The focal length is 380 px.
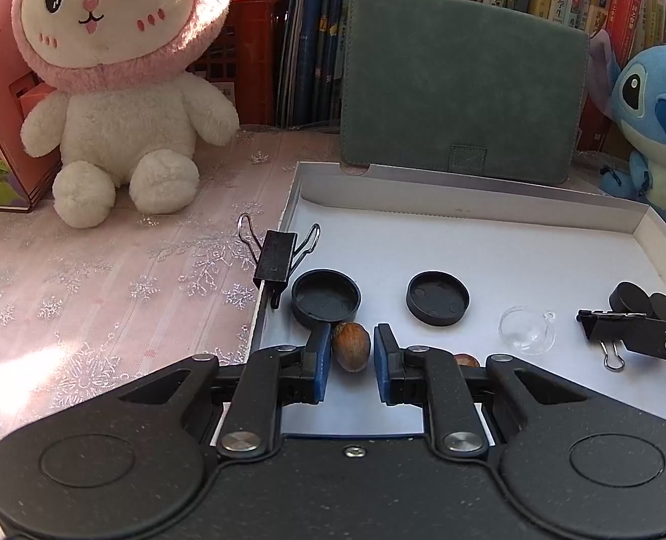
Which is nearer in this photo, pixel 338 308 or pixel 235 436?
pixel 235 436

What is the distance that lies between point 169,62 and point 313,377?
0.21m

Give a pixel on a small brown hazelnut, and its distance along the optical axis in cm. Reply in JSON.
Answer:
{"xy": [351, 345], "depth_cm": 16.0}

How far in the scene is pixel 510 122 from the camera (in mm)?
272

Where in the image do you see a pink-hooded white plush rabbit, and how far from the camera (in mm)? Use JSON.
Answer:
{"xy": [123, 69], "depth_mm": 186}

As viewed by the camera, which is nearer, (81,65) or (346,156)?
(81,65)

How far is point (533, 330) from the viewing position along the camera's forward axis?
185 millimetres

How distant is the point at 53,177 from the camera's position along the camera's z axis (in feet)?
0.84

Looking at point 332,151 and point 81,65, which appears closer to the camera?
point 81,65

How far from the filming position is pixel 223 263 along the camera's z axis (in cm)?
21.1

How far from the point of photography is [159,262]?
206 millimetres

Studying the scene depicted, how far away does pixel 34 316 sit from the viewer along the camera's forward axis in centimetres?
16.8

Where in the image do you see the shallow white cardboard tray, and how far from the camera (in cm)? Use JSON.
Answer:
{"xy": [509, 245], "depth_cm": 23.6}

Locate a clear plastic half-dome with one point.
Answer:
[526,329]

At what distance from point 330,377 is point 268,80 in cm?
27.2

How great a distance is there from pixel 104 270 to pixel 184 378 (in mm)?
147

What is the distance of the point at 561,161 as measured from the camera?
28.6 cm

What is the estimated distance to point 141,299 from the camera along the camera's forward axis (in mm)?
187

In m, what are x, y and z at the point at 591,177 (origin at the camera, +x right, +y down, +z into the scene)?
(0.270, -0.093, 0.320)

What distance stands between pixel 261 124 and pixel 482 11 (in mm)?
216

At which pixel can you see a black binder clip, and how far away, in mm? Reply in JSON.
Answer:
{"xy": [275, 255], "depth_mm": 171}

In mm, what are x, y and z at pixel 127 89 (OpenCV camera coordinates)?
(-139, -116, 204)
